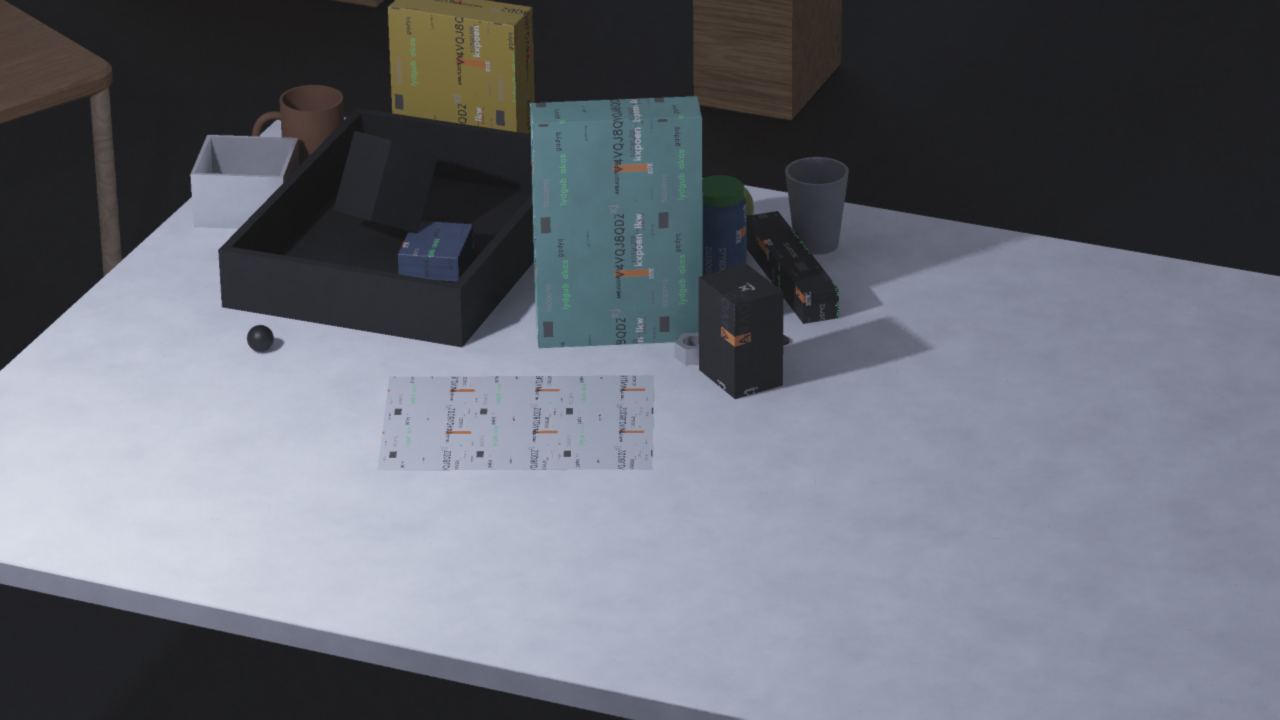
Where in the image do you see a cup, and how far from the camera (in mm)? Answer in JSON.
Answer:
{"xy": [817, 201], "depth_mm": 5273}

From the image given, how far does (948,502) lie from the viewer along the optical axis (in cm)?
480.8

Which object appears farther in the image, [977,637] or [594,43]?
[594,43]

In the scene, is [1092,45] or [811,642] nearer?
[811,642]

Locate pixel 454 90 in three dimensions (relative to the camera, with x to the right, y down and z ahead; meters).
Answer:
(-0.226, -0.328, 5.491)

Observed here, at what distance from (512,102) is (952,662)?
1215mm

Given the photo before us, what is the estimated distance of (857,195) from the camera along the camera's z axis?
7058 millimetres

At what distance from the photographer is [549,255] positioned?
16.618 ft

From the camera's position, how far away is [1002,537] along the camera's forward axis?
15.563ft

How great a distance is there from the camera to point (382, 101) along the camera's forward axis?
7379 millimetres

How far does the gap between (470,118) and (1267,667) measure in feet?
4.67

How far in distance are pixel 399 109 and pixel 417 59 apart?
76 mm

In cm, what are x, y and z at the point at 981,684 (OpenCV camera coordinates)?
(34.0, 32.3, 449.4)

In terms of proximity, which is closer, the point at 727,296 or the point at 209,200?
the point at 727,296

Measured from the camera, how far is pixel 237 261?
517.9cm

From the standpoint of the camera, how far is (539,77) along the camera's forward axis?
7.45 m

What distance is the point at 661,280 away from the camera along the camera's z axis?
16.701 ft

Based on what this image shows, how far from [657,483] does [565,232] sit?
1.169 ft
